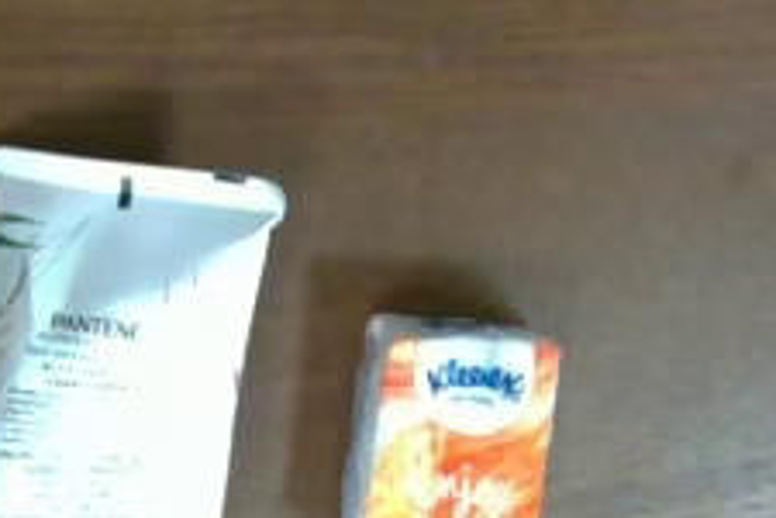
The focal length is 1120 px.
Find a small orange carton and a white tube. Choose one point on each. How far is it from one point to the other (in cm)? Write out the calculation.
Small orange carton: at (456, 378), depth: about 29.9 cm
White tube: at (125, 246), depth: about 26.8 cm
Offset across the image: about 9.0 cm
Depth offset = 29.9 - 26.8 = 3.1 cm
Distance = sqrt(offset across the image^2 + depth offset^2) = sqrt(9.0^2 + 3.1^2) = 9.5 cm
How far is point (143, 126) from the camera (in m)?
0.29
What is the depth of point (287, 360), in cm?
31.3
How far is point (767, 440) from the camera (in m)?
0.36
